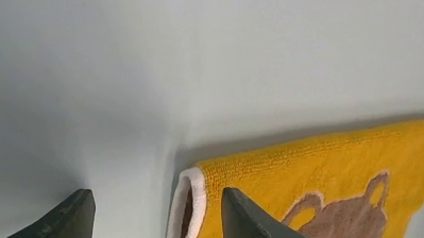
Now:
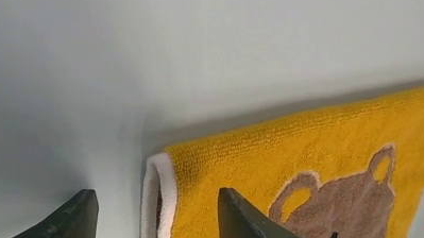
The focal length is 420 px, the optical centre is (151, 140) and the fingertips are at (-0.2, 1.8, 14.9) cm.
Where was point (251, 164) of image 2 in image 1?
[269, 182]
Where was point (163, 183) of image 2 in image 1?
[194, 195]
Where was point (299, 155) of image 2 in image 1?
[308, 176]
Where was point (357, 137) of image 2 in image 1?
[358, 163]
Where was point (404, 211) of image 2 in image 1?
[393, 236]
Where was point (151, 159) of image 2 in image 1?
[184, 173]
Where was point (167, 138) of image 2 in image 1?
[198, 154]
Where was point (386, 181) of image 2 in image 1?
[380, 205]
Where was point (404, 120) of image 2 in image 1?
[399, 149]
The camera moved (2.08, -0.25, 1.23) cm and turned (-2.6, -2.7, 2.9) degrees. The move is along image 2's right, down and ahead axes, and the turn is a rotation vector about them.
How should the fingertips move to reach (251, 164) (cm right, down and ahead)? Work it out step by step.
Same point in image 1: (269, 182)
Lens distortion: small
With the camera's turn undone = (269, 182) rotated by (2.6, 2.7, -2.9) degrees = (292, 157)
Disparity in x = 292 - 251 = 41 px
Pixels from centre = 292 - 151 = 141 px
Depth = (focal length * move right - pixels from centre * move ahead) / disparity = (420 * 2.08 - 141 * 1.23) / 41 = (873.6 - 173.43) / 41 = 700.17 / 41 = 17.1 cm
Right of the camera = (x - centre x) * depth / focal length = (251 - 151) * 17.1 / 420 = 4.1 cm
Down from the camera = (y - centre y) * depth / focal length = (164 - 140) * 17.1 / 420 = 1.0 cm
From the fingertips = (right, down, depth) - fingertips = (4.1, 1.0, 17.1) - (-0.2, 1.8, 14.9) = (4.3, -0.8, 2.2) cm
Between the fingers? no
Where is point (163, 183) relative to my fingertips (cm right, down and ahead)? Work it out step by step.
Same point in image 1: (194, 195)
Lens distortion: small
With the camera's turn undone = (194, 195) rotated by (2.6, 2.7, -2.9) degrees = (216, 173)
Disparity in x = 216 - 163 = 53 px
Pixels from centre = 216 - 151 = 65 px
Depth = (focal length * move right - pixels from centre * move ahead) / disparity = (420 * 2.08 - 65 * 1.23) / 53 = (873.6 - 79.95) / 53 = 793.65 / 53 = 15.0 cm
Right of the camera = (x - centre x) * depth / focal length = (163 - 151) * 15.0 / 420 = 0.4 cm
Down from the camera = (y - centre y) * depth / focal length = (183 - 140) * 15.0 / 420 = 1.5 cm
From the fingertips = (right, down, depth) - fingertips = (0.4, 1.5, 15.0) - (-0.2, 1.8, 14.9) = (0.6, -0.3, 0.1) cm
Between the fingers? yes
